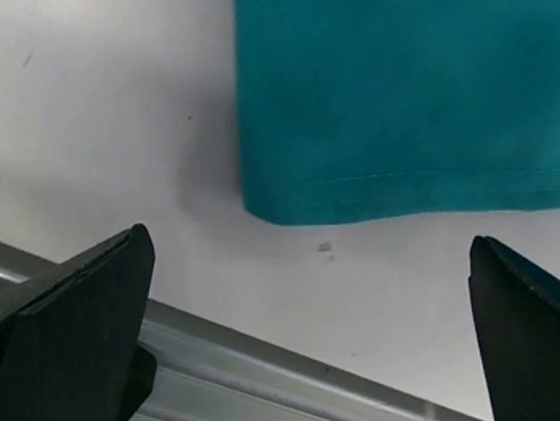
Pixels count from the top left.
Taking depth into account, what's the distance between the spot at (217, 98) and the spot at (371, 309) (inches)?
3.4 inches.
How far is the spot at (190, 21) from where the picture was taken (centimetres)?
13.7 centimetres.
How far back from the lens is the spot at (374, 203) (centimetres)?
16.8 centimetres.
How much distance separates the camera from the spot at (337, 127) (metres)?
0.153 metres.
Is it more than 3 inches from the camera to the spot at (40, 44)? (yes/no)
Yes.
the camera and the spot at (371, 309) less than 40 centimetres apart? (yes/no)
Yes.
